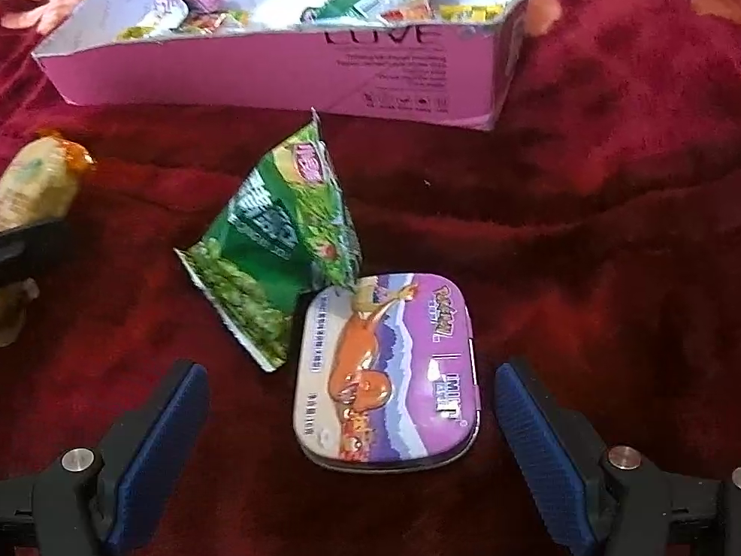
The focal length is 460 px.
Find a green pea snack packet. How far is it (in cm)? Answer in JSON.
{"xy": [284, 237], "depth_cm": 13.2}
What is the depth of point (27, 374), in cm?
14.5
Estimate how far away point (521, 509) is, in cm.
9.7
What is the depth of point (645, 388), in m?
0.096
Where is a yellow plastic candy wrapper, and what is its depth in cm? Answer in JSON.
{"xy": [37, 187], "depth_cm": 14.1}
